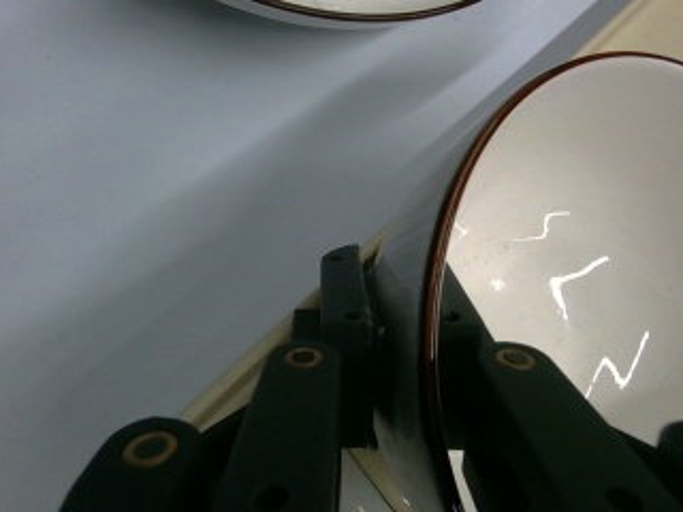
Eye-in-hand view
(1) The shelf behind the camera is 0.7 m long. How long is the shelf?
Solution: 0.7 m
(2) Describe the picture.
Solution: A dark gripper holds the edge of a glossy white bowl with a brown rim, above a pale surface where part of another brown-rimmed dish is visible.
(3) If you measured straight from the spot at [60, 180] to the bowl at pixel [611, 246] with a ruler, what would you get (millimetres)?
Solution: 150 mm.
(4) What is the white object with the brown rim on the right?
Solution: A bowl
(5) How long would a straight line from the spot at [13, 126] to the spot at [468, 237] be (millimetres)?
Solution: 117 mm.
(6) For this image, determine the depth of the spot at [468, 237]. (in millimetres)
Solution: 121 mm.
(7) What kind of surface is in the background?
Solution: A smooth, pale grey-blue surface
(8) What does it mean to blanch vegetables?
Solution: Boil briefly, then cool in ice water
